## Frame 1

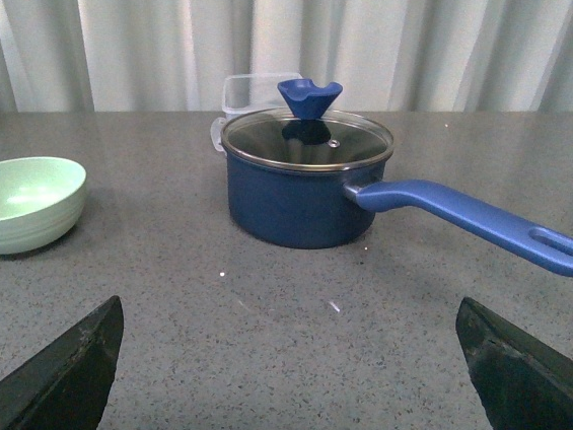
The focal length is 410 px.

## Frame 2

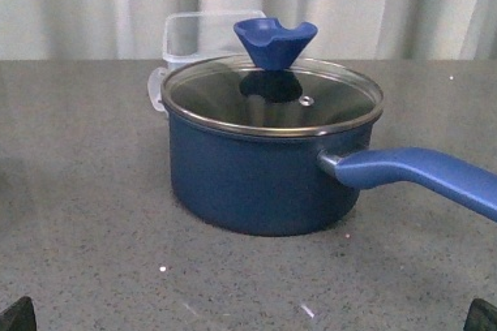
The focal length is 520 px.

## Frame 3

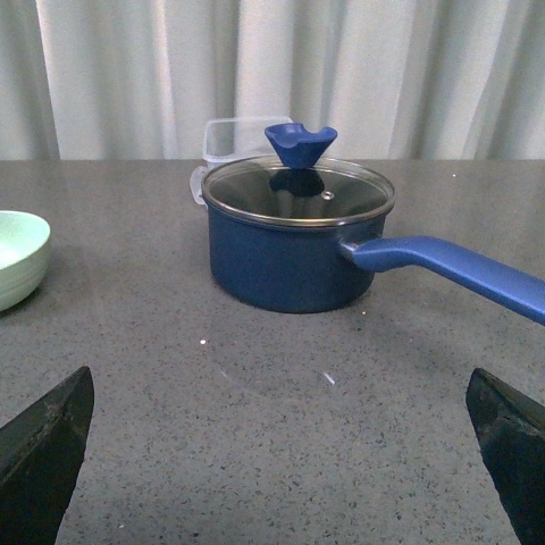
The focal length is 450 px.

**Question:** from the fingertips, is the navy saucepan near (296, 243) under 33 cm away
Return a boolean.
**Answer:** True

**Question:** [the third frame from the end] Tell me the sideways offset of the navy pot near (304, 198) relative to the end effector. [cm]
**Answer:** 3.9 right

